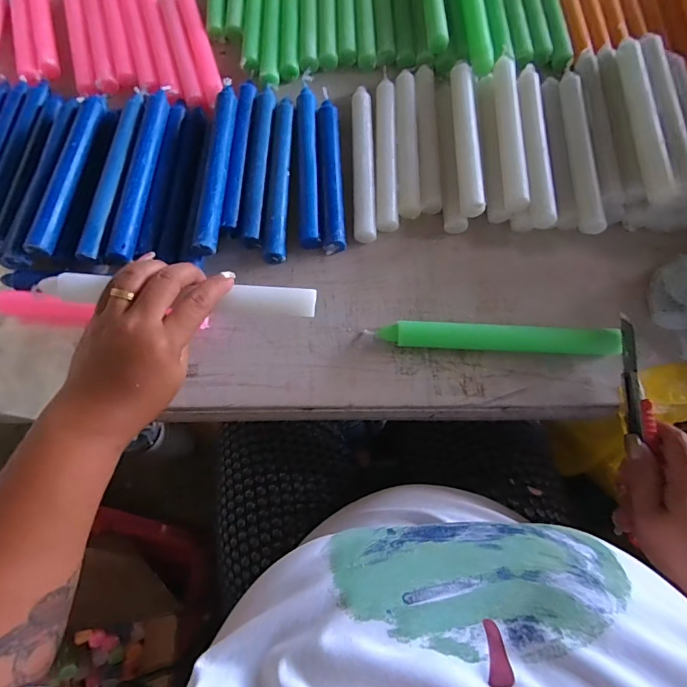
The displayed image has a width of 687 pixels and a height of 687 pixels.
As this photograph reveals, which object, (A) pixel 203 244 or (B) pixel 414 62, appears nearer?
(A) pixel 203 244

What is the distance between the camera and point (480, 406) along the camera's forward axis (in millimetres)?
377

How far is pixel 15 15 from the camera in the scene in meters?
0.54

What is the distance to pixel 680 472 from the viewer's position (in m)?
0.31

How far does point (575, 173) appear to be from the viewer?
1.393ft

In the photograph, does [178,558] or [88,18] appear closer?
[88,18]

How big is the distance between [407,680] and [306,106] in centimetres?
50.6

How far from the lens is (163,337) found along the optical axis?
10.90 inches

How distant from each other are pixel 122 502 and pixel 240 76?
97.9 centimetres

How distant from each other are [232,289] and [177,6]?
0.46 metres

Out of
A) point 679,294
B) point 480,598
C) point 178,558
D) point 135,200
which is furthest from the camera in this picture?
point 178,558

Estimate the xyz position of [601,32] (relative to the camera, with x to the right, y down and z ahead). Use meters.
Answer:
(0.296, -0.356, 0.492)

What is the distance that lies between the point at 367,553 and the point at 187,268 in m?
0.22

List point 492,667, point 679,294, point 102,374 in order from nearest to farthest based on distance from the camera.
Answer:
point 492,667 → point 102,374 → point 679,294

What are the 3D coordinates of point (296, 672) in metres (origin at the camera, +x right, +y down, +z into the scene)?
(-0.022, 0.151, 0.196)

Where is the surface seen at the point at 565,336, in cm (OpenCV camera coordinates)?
(19.4, -0.7, 37.5)

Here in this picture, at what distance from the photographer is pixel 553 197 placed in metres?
0.40

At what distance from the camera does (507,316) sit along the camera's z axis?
0.40m

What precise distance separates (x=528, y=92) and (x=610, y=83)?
8.9 centimetres

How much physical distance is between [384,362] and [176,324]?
0.601 feet

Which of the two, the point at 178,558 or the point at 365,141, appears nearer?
the point at 365,141

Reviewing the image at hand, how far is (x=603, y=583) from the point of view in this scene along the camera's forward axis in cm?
22.1

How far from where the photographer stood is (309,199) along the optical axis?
1.413ft
